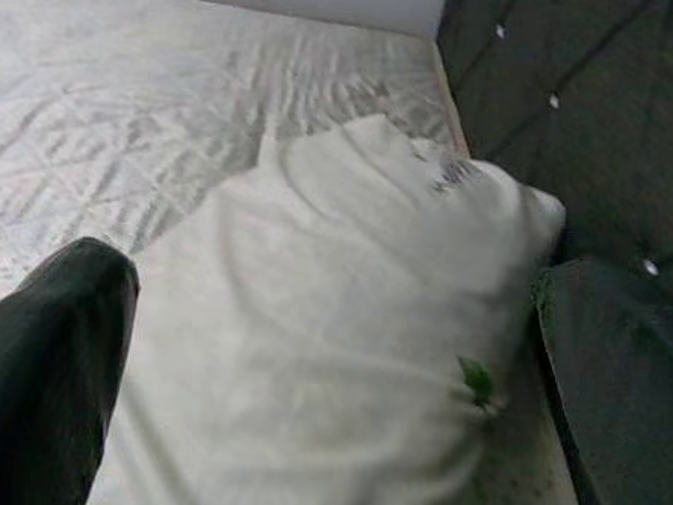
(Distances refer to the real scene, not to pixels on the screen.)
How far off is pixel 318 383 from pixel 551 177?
43.8cm

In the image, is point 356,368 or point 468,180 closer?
point 356,368

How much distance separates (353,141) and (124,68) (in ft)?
1.76

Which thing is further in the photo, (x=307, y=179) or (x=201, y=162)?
(x=201, y=162)

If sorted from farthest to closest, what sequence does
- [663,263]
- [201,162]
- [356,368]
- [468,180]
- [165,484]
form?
1. [201,162]
2. [468,180]
3. [663,263]
4. [356,368]
5. [165,484]

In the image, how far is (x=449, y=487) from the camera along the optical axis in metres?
0.39

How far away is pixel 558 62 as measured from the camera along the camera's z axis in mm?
722

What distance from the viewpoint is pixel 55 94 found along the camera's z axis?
0.90m

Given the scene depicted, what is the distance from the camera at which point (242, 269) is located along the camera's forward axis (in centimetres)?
44.2

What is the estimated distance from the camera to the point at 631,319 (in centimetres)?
8.0

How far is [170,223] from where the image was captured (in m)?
0.72

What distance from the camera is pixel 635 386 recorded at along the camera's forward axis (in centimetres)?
7.9

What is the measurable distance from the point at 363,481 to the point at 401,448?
35 mm

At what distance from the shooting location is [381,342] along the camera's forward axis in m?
0.42

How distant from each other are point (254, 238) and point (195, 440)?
0.18 m

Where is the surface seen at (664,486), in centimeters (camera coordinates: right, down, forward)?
(3.8, 2.7, 7.4)

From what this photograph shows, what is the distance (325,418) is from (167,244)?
21.4 centimetres

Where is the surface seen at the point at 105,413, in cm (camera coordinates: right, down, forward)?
(-3.3, 2.3, 8.6)

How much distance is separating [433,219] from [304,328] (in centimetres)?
18.5

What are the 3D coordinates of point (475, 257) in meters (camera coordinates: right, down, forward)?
(0.115, 0.004, 0.521)

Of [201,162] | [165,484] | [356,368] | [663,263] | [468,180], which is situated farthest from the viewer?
[201,162]

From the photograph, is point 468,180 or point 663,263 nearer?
point 663,263

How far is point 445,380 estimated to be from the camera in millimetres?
421
